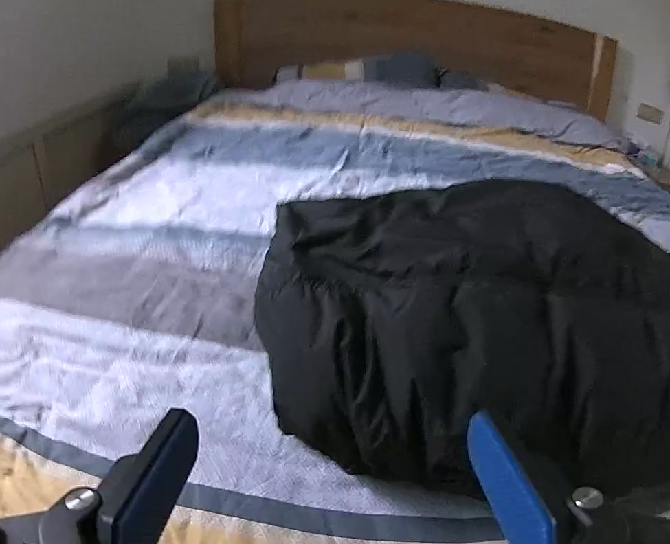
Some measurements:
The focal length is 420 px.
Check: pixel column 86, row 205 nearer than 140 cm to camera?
yes

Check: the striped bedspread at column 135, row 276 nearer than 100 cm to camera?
yes

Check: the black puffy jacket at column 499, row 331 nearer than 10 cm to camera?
no

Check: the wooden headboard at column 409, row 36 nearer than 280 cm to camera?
yes

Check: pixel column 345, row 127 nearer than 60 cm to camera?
no

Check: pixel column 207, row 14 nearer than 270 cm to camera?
yes

